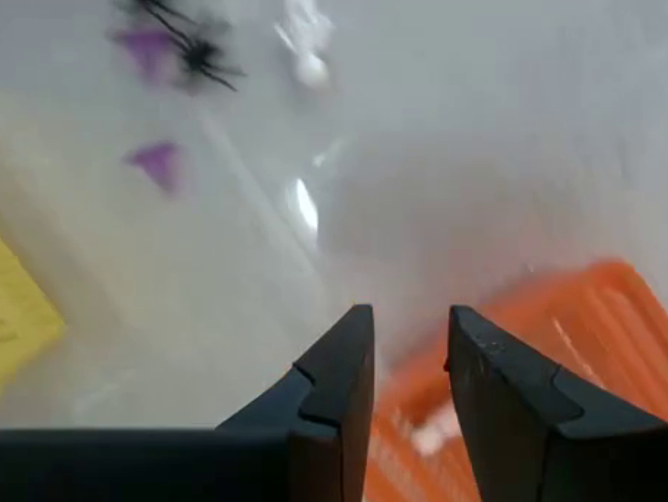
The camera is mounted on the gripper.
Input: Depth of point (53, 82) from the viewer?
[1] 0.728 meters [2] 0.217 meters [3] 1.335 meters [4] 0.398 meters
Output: 2
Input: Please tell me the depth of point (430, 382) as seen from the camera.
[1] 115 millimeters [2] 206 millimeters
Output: 2
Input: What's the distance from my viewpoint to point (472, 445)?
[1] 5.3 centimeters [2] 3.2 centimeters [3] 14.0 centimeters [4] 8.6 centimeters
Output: 4
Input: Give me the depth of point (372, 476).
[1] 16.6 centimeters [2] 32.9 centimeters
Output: 1
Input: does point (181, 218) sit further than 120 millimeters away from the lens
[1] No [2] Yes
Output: 2
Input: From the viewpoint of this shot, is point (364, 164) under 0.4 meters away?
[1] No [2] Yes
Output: 2
